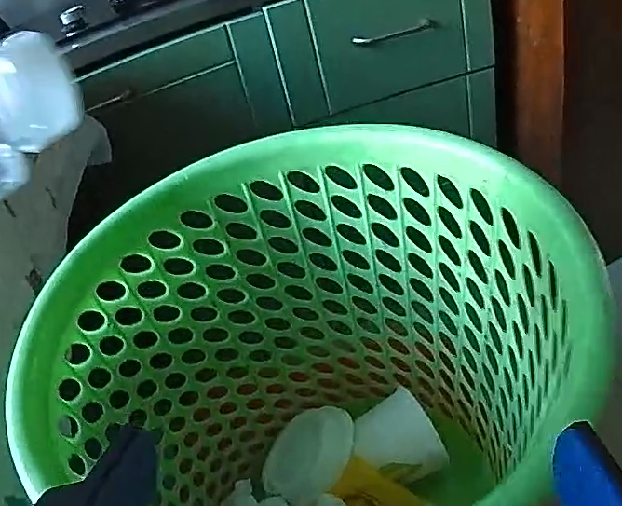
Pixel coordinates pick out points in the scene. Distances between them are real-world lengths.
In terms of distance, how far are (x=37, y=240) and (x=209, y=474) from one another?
0.822 feet

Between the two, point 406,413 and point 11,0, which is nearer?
point 406,413

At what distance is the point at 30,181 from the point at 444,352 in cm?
39.7

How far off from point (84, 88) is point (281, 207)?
0.553 meters

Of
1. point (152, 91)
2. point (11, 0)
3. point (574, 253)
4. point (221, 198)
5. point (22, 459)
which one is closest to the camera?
point (22, 459)

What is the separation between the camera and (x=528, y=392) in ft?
0.964

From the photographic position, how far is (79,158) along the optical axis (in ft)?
2.165

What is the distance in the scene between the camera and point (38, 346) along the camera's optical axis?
0.252m

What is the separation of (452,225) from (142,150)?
2.107 ft

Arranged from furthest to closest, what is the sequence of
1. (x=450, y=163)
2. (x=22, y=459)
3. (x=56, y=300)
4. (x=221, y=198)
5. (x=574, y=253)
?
(x=221, y=198)
(x=450, y=163)
(x=56, y=300)
(x=574, y=253)
(x=22, y=459)

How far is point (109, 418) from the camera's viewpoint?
28.2 centimetres

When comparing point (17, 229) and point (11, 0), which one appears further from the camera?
point (11, 0)

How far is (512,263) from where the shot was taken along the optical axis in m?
0.287

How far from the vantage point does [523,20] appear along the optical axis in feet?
2.923

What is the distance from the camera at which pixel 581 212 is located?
3.551 ft

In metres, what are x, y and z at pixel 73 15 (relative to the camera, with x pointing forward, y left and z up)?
(0.816, 0.388, 0.384)

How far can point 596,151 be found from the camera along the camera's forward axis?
3.270 feet

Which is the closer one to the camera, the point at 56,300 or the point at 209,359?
the point at 56,300

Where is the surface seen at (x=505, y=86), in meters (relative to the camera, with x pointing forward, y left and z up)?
(1.020, -0.366, 0.322)

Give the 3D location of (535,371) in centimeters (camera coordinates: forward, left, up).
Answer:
(27.1, -11.4, -6.0)

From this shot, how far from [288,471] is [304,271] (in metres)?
0.143

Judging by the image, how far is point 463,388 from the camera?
1.270ft

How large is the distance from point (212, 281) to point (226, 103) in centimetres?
55.5
